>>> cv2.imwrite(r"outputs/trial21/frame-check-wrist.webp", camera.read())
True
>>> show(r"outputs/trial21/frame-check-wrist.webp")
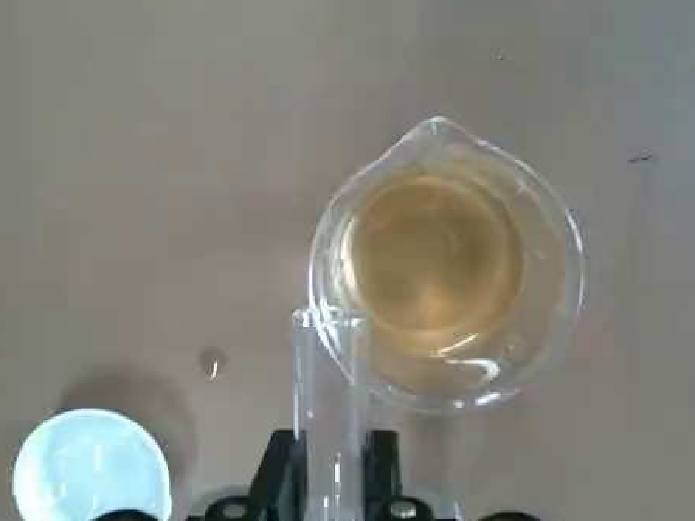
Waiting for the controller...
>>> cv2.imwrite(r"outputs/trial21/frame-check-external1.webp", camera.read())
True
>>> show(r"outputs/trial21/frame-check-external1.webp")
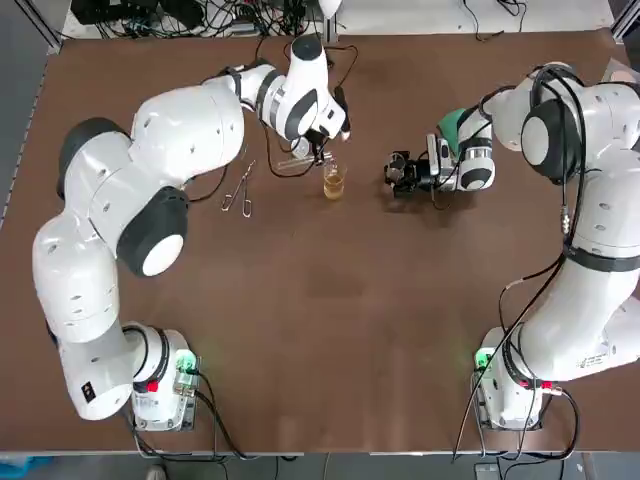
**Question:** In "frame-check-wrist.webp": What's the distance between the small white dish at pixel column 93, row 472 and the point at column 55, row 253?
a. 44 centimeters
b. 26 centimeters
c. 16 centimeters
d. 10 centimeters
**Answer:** d. 10 centimeters

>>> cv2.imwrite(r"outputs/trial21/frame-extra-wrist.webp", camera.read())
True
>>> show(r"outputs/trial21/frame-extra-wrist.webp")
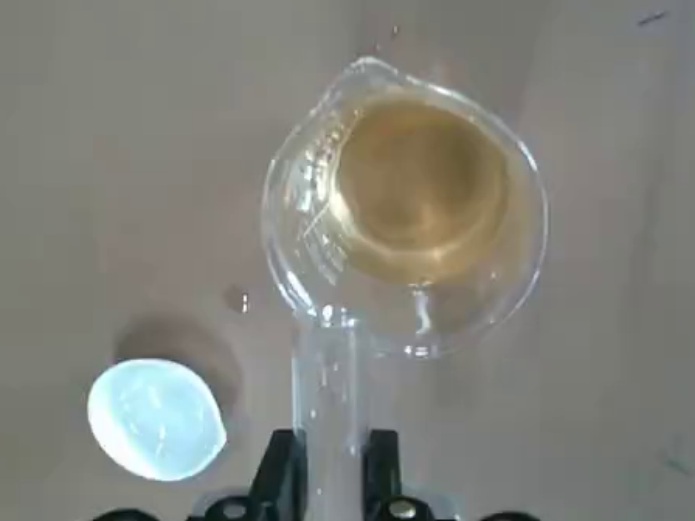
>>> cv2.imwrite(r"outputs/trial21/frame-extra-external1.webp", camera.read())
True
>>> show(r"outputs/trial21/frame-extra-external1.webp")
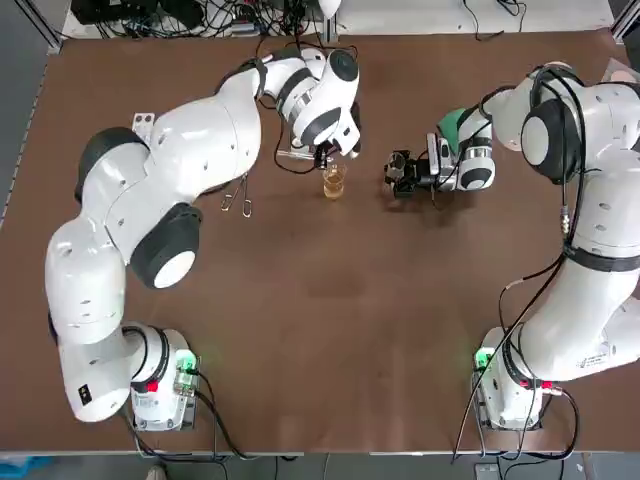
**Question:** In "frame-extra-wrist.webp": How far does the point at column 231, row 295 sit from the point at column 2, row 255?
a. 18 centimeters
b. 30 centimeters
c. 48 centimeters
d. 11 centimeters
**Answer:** d. 11 centimeters

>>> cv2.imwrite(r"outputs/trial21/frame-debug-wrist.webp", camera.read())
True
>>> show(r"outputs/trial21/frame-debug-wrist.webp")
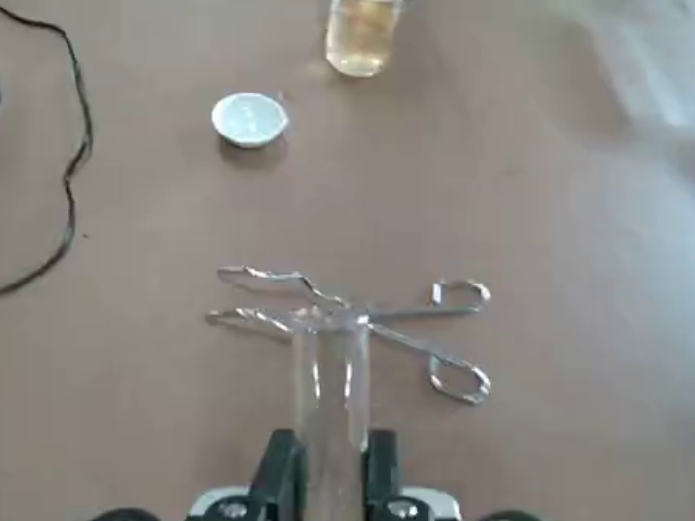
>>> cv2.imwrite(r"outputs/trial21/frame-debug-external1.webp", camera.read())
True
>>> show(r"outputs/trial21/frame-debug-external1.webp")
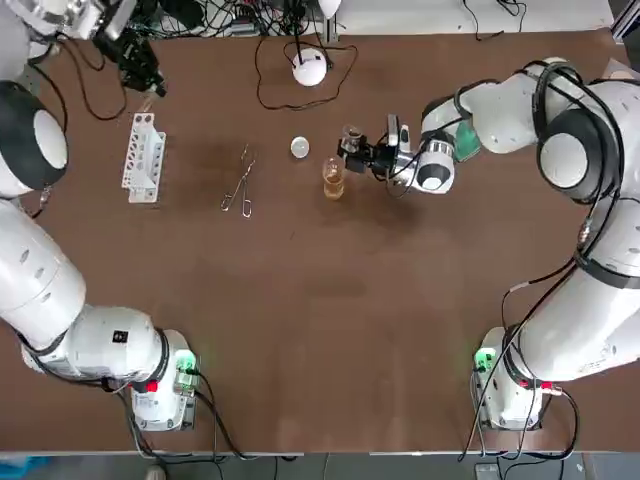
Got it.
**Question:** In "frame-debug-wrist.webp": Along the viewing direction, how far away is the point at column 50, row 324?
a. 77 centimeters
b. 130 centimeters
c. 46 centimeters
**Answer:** c. 46 centimeters

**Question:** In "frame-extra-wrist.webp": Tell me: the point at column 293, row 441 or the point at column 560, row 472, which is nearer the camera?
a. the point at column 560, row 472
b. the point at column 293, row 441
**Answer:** b. the point at column 293, row 441

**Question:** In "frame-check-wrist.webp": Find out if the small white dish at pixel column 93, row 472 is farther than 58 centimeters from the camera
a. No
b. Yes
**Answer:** a. No

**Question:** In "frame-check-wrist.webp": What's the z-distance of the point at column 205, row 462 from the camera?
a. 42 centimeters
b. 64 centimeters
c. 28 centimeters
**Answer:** c. 28 centimeters

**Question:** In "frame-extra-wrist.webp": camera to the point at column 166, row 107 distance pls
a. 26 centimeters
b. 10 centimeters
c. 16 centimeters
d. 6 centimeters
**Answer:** a. 26 centimeters

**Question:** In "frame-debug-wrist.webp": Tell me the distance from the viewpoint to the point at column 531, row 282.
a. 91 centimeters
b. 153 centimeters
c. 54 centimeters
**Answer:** c. 54 centimeters

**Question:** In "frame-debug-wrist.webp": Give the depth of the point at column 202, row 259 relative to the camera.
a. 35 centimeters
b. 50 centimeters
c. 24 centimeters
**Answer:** b. 50 centimeters

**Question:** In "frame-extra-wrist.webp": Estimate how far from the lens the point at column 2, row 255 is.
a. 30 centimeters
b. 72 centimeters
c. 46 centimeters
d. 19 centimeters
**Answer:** a. 30 centimeters

